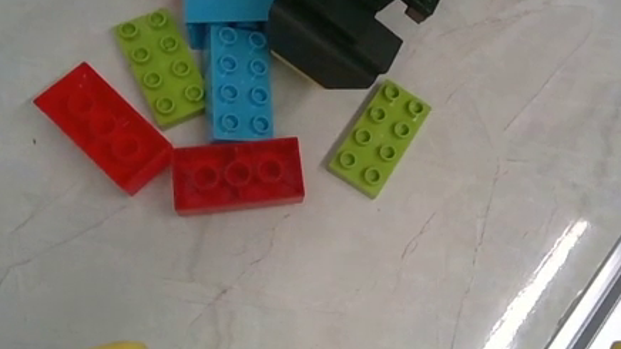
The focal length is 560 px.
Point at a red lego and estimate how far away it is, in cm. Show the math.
Location: (127, 147)
Edge pixels: (59, 81), (156, 175)
Apparent size = sqrt((156 - 59)^2 + (175 - 81)^2) = 135 px
True size: about 6.6 cm
Distance from the camera = focal length * true size / apparent size = 560 * 6.6 / 135 = 27.4 cm
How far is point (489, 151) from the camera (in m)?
0.334
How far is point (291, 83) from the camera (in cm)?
32.3
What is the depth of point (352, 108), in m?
0.325
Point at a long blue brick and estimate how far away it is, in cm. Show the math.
Location: (237, 69)
Edge pixels: (207, 84), (270, 81)
Apparent size = sqrt((270 - 207)^2 + (84 - 81)^2) = 63 px
True size: about 3.3 cm
Distance from the camera = focal length * true size / apparent size = 560 * 3.3 / 63 = 29.3 cm
